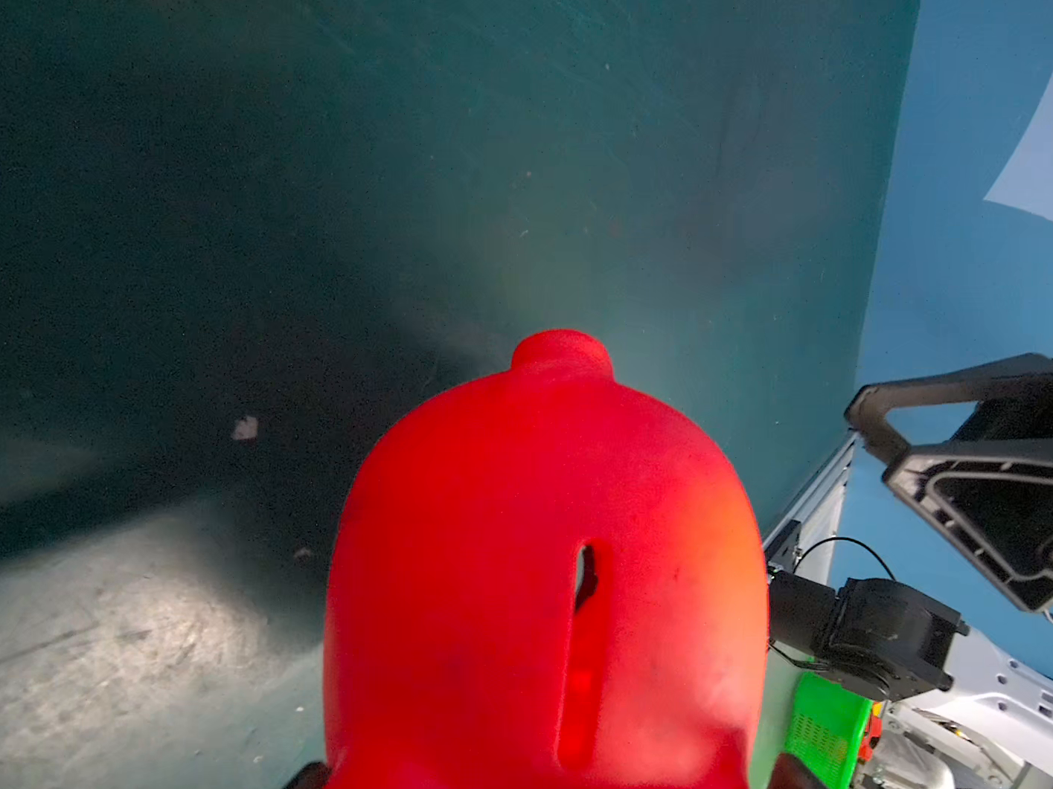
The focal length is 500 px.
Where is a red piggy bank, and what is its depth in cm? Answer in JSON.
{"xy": [542, 683], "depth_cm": 7.3}
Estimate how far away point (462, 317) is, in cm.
17.1
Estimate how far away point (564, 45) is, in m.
0.173
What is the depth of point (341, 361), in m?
0.145
